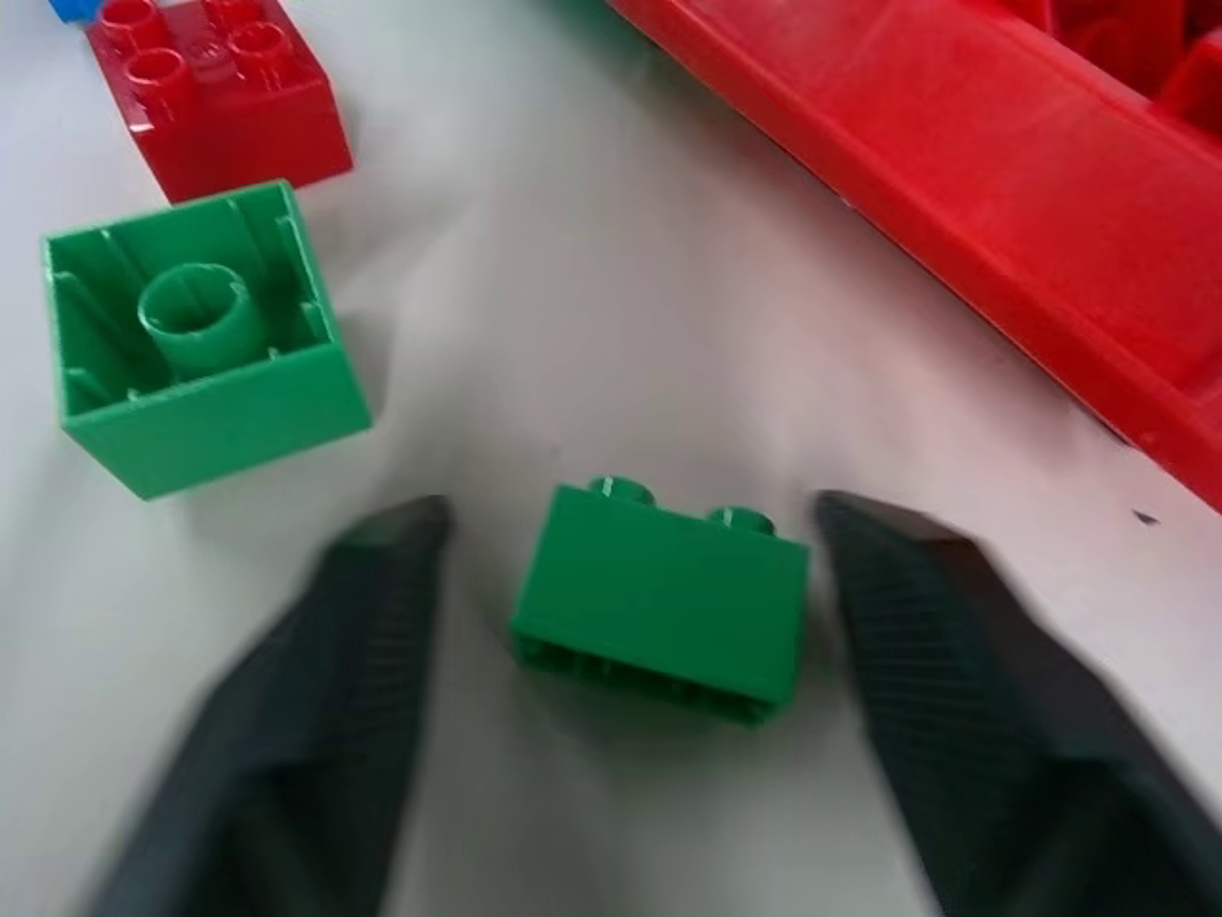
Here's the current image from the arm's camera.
the small green block major axis length (cm):
3
grip width for the small green block (cm):
2
the tabletop camera range (cm):
12
